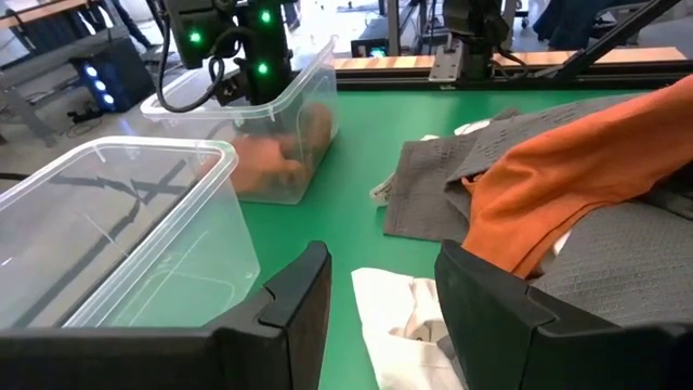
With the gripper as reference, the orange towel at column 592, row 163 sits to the right.
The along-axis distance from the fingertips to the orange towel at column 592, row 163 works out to 5 inches.
